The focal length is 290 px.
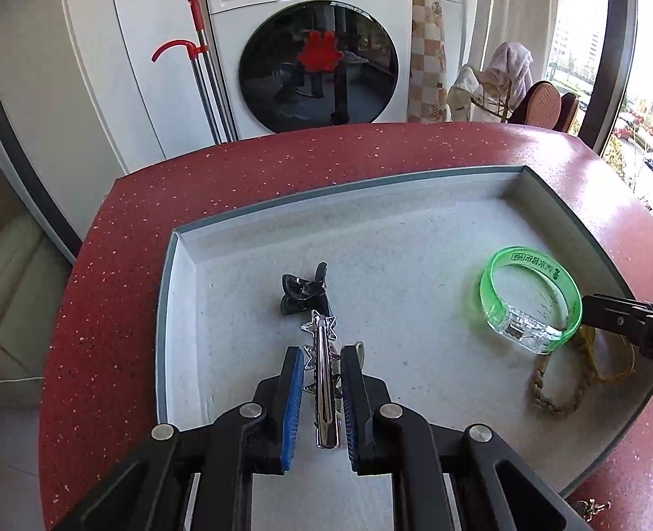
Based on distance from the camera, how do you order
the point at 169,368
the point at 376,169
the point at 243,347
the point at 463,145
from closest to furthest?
the point at 169,368 → the point at 243,347 → the point at 376,169 → the point at 463,145

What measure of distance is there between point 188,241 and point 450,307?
0.17 meters

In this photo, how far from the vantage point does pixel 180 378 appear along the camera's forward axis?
0.417 ft

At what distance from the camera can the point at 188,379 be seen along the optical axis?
0.441ft

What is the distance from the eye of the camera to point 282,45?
0.65 metres

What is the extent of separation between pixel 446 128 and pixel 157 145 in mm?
876

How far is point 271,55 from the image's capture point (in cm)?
66.6

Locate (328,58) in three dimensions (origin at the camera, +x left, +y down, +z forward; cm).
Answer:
(-0.9, -61.6, 70.4)

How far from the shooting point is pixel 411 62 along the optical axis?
0.82 metres

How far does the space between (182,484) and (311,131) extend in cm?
34.1

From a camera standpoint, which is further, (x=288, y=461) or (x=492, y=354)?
(x=492, y=354)

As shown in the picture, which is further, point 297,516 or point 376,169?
point 376,169

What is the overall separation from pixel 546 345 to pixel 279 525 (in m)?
0.17

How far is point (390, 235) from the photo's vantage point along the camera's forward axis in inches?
7.80

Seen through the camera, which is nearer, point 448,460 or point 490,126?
point 448,460

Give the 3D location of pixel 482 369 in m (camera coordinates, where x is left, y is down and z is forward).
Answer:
(-0.085, 0.055, 0.134)

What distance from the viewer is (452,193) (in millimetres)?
209

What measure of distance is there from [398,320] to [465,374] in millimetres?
49

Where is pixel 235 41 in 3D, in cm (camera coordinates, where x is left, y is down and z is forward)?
(25.2, -63.7, 60.6)

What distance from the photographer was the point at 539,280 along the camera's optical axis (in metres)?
0.17

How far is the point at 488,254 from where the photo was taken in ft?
0.60

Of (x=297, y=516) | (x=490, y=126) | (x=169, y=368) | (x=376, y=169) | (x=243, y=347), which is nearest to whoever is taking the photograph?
(x=297, y=516)

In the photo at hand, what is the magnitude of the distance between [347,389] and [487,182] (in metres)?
0.21
